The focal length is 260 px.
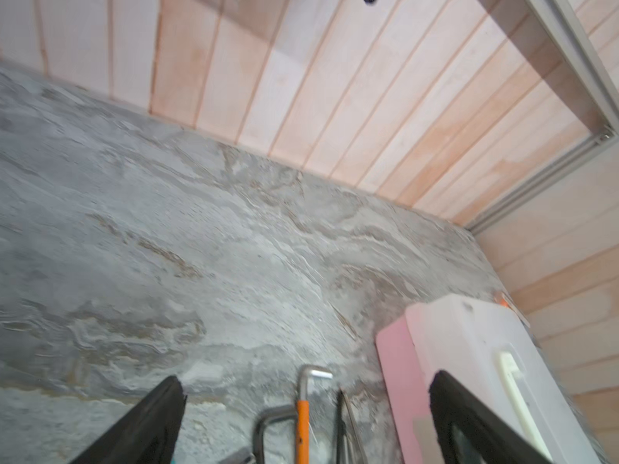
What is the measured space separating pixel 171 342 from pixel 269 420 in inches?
4.42

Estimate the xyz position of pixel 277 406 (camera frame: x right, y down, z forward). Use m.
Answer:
(-0.032, 0.159, 0.249)

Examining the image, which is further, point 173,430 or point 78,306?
point 78,306

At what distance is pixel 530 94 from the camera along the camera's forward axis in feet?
1.786

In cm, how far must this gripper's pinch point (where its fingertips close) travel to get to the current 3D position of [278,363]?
19.9

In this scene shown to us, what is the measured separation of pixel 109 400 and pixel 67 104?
33.1 centimetres

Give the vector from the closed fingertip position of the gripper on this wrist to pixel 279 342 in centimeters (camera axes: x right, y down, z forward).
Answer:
(-3.1, 6.2, 19.5)

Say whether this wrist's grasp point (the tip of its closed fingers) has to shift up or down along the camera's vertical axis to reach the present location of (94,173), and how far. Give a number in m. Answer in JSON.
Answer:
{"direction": "up", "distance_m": 0.114}

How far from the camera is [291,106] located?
1.489 ft

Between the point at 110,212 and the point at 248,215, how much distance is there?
15.6 centimetres

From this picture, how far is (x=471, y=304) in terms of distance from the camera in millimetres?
288

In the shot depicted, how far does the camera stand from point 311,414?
261 millimetres

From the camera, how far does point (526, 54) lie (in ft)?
1.583

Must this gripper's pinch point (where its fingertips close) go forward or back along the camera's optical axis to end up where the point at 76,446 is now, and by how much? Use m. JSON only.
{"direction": "forward", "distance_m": 0.077}

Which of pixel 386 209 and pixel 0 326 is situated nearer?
pixel 0 326

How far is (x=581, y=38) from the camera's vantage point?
425 millimetres

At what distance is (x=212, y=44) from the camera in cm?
36.6

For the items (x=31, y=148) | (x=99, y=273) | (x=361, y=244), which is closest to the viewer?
(x=99, y=273)

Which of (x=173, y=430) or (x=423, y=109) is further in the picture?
(x=423, y=109)

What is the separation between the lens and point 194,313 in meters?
0.258

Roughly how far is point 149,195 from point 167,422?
286 millimetres

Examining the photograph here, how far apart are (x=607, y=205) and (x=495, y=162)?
259 millimetres

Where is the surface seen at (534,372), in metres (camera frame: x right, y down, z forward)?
(0.243, 0.142, 0.281)

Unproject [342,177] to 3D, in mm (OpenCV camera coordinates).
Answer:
(74, -115, 596)

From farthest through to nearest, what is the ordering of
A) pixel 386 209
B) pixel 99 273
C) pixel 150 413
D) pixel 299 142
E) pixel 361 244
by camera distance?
pixel 386 209 → pixel 299 142 → pixel 361 244 → pixel 99 273 → pixel 150 413

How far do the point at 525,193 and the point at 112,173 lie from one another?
951 millimetres

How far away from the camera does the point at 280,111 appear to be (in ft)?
1.499
